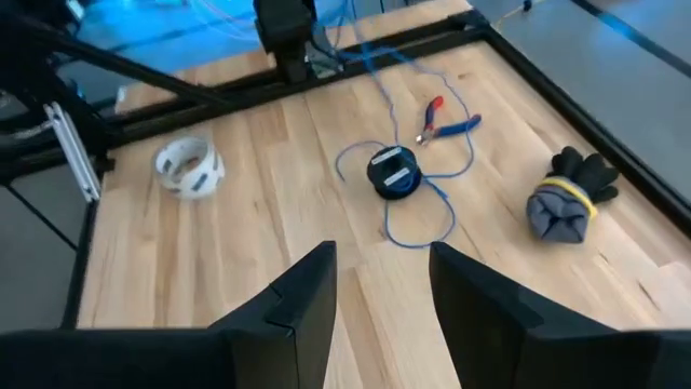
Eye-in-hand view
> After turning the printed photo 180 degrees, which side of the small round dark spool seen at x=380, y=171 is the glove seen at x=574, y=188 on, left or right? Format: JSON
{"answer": "left"}
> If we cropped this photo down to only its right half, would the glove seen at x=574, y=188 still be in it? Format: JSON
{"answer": "yes"}
